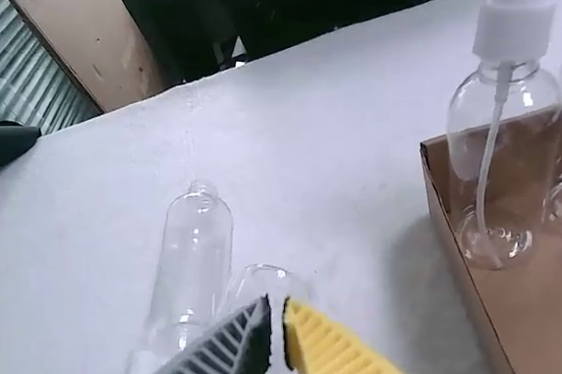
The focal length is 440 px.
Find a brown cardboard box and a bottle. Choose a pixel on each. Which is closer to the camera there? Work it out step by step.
Brown cardboard box: at (90, 32), depth: about 99.9 cm
Bottle: at (505, 114), depth: about 16.6 cm
Depths: 16.6 < 99.9
Answer: bottle
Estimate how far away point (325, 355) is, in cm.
11.0
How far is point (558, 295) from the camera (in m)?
0.208
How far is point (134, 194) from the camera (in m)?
0.354
